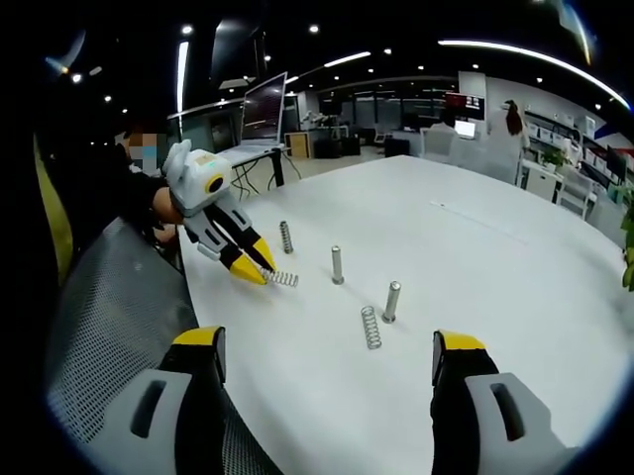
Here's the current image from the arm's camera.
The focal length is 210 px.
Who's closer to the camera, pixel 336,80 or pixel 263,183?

Pixel 263,183.

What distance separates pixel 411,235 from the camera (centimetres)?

Approx. 38.9 centimeters.

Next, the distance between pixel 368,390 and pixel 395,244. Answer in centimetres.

Approx. 26.1 centimeters.

